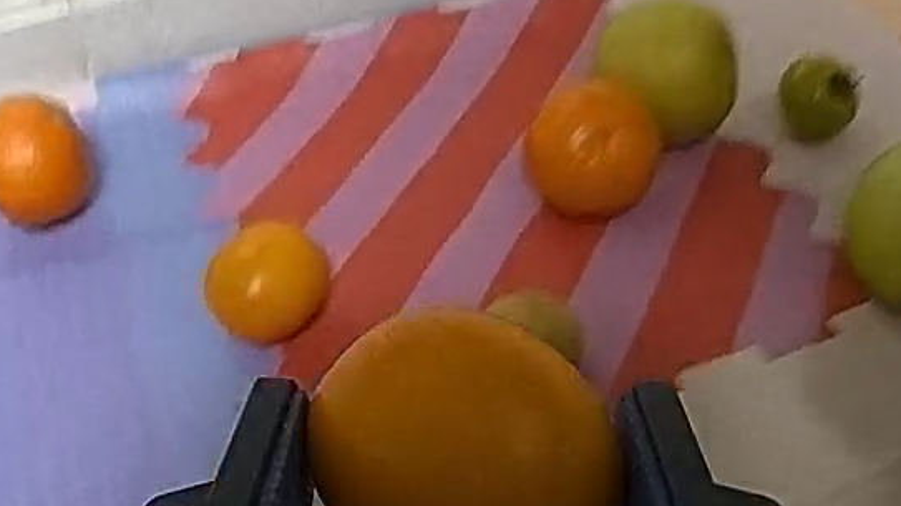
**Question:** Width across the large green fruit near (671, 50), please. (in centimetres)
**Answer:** I'd put it at 4.6 centimetres.

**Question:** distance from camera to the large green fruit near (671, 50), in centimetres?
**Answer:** 31.2 centimetres.

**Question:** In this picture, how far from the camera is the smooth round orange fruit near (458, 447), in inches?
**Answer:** Close to 3.9 inches.

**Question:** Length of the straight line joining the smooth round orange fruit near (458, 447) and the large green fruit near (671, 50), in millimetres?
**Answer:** Best guess: 230 millimetres.

